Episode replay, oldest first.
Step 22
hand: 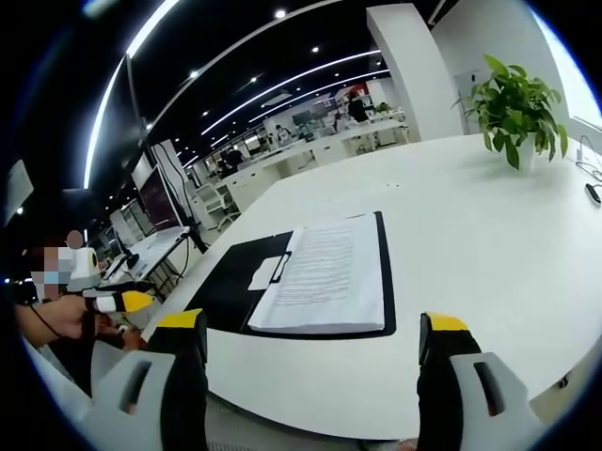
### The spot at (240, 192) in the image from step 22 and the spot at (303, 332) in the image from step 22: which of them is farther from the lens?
the spot at (240, 192) in the image from step 22

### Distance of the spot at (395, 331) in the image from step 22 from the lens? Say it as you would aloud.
two hundred ten millimetres

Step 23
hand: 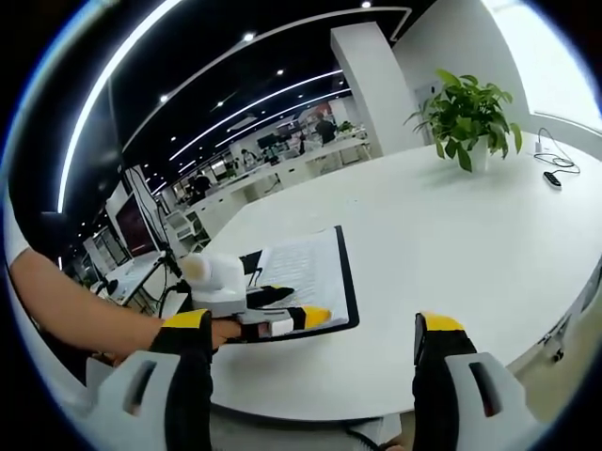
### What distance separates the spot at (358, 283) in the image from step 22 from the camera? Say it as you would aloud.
two hundred ninety-one millimetres

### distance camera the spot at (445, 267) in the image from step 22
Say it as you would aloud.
two hundred fifty-one millimetres

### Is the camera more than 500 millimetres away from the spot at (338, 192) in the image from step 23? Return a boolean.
true

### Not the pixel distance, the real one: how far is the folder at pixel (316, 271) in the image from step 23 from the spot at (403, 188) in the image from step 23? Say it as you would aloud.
four hundred twenty-five millimetres

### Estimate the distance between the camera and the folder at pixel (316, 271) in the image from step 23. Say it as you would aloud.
three hundred eighty-seven millimetres

